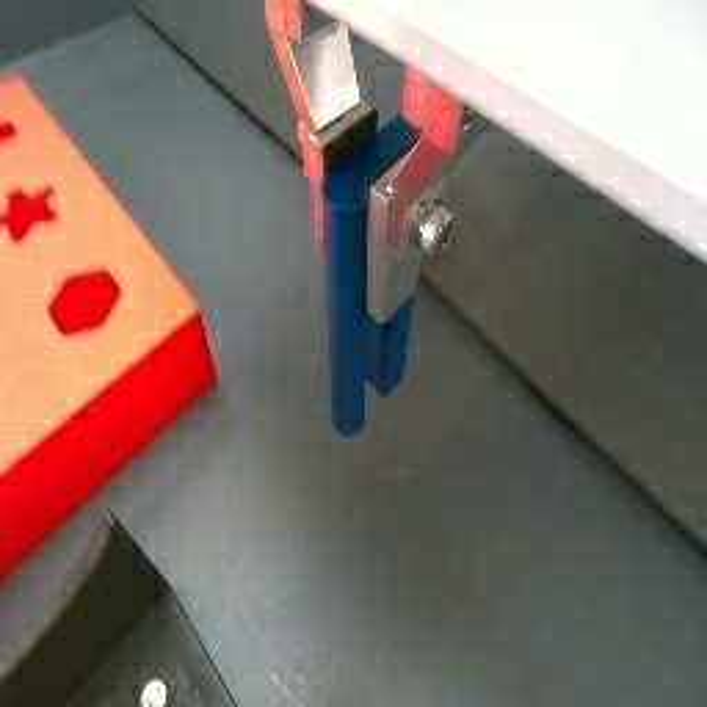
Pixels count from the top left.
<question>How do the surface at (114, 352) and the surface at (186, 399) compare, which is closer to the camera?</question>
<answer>the surface at (114, 352)</answer>
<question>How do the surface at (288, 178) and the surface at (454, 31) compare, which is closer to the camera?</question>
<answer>the surface at (454, 31)</answer>
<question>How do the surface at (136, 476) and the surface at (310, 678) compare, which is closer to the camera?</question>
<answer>the surface at (310, 678)</answer>
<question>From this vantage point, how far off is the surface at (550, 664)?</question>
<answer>20.2 cm</answer>
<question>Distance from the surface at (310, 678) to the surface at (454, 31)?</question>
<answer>19.8 cm</answer>
